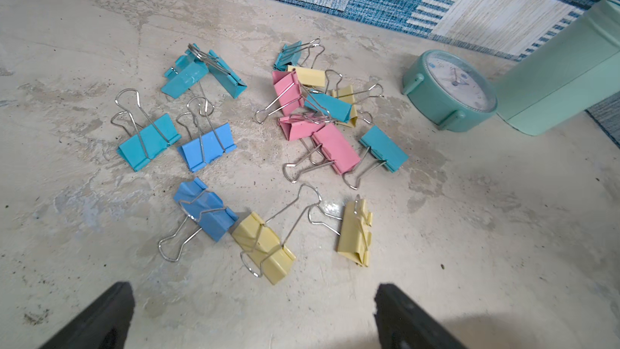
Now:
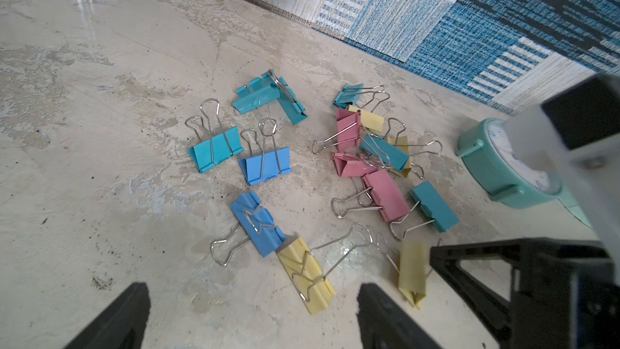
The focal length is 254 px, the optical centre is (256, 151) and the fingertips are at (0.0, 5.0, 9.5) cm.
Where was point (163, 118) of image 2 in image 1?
[84, 122]
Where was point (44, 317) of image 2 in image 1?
out of view
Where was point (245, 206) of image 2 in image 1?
[187, 195]
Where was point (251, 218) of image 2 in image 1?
[195, 206]
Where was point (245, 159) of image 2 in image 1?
[182, 146]
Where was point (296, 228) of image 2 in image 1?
[248, 204]
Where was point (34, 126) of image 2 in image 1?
out of view
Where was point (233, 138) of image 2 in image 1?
[166, 126]
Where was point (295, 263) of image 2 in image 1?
[249, 239]
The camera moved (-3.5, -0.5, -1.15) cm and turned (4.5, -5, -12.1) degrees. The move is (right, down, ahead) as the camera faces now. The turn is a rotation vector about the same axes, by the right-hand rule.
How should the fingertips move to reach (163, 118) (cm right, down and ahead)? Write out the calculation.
Same point in image 1: (84, 122)
Lens distortion: small
Corrected for the turn = (84, 122) rotated by (-4.5, 5, 12.1) degrees = (123, 112)
Shift in x = 123 − 163 = -40 px
Pixels from centre = 123 − 256 = -133 px
Depth = (focal length × move right − pixels from centre × move ahead) ÷ shift = (254 × (-3.5) − (-133) × (-1.15)) ÷ (-40) = (-889 − 152.95) ÷ (-40) = -1041.95 ÷ (-40) = 26.0 cm
Right of the camera ≈ -9.5 cm
Down from the camera ≈ -3.2 cm
Offset = (right, down, depth) − fingertips = (-9.5, -3.2, 26.0) − (0.0, 5.0, 9.5) = (-9.5, -8.2, 16.5) cm
Between the fingers? no
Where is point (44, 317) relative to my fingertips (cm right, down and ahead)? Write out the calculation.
Same point in image 1: out of view, so can't triangulate
Estimated depth ≈ 15.5 cm
Right of the camera ≈ -12.9 cm
Down from the camera ≈ 9.5 cm
Offset = (right, down, depth) − fingertips = (-12.9, 9.5, 15.5) − (0.0, 5.0, 9.5) = (-12.9, 4.5, 6.0) cm
Between the fingers? no
